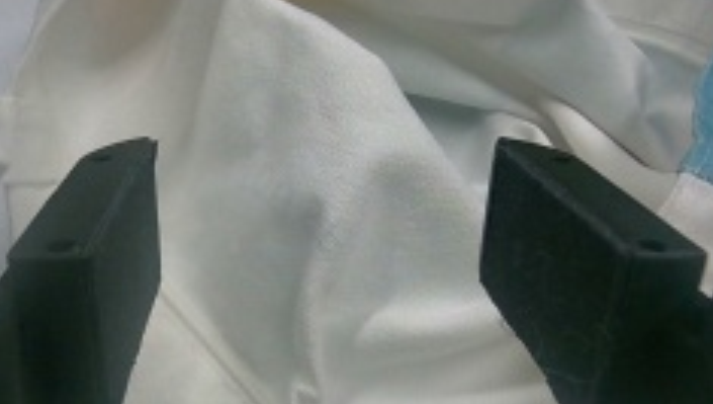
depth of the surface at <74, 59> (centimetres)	21.6
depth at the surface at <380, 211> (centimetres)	16.1
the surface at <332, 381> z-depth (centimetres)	15.6
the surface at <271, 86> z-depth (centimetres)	18.3
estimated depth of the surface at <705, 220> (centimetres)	16.7
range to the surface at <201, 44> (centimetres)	22.0
